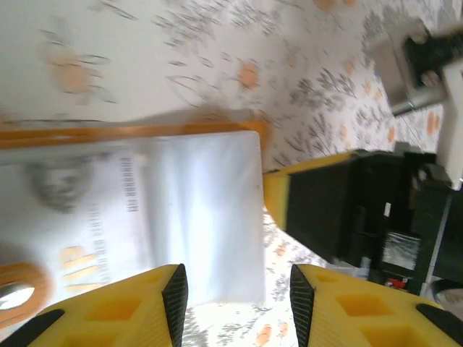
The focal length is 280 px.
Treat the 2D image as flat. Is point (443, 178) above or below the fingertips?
Point (443, 178) appears above the fingertips in the 2D image.
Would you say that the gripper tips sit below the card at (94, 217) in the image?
Yes.
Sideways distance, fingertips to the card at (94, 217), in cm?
Looks like 6.1 centimetres to the left.
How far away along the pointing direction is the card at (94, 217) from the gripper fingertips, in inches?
1.2 inches in the pointing direction.
